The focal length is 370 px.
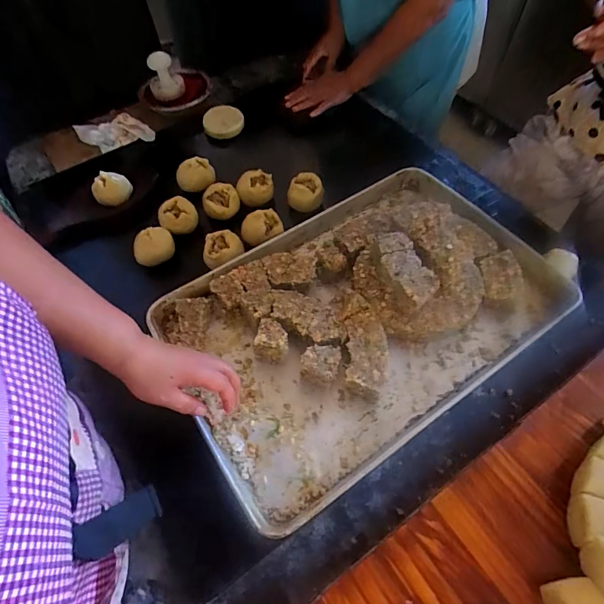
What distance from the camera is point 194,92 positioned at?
3.295ft

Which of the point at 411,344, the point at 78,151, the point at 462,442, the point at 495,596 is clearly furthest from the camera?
the point at 78,151

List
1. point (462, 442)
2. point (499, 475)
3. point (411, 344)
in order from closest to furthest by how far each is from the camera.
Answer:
point (499, 475) → point (462, 442) → point (411, 344)

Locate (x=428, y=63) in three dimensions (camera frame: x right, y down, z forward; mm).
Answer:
(320, -605, 951)

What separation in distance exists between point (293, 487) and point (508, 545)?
0.27 m

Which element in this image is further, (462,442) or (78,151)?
(78,151)

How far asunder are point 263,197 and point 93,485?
611mm

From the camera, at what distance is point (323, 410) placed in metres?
0.56

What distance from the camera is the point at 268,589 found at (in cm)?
47.2

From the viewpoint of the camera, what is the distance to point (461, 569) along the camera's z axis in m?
0.43

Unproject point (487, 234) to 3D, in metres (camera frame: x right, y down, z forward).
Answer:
(0.329, -0.119, 0.665)

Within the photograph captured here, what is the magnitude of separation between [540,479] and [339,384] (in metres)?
0.28

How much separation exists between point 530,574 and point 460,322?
320 millimetres

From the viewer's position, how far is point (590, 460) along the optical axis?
450 mm

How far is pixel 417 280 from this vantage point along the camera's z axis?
0.56m

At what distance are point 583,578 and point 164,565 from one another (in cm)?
48.6

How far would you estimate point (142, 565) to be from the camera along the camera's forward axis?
48.3 cm

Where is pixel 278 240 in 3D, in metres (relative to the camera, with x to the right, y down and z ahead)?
(-0.043, -0.113, 0.694)

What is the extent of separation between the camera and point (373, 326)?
58.1 centimetres

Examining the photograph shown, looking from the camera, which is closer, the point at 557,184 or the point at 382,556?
the point at 382,556

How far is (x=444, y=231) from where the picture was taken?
1.976ft

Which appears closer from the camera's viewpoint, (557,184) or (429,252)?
(429,252)

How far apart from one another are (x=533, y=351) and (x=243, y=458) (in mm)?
493
